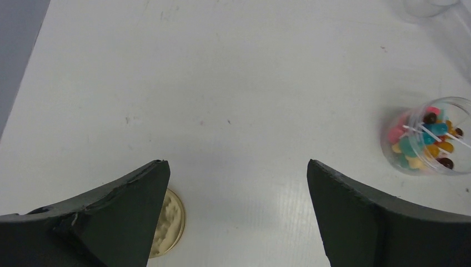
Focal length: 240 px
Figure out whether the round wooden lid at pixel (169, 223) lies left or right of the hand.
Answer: Left
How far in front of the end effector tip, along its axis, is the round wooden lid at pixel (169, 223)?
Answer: About 23mm
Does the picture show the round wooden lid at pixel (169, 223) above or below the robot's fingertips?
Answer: Below
